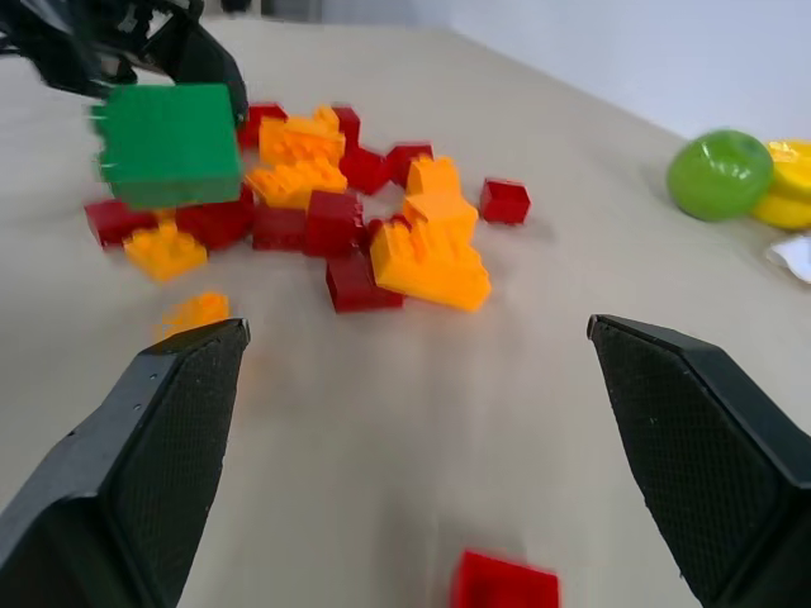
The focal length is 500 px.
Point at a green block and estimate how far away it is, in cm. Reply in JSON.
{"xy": [170, 155], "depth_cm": 17.0}
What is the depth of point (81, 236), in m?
0.282
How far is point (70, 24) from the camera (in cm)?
15.6
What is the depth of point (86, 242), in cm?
27.9
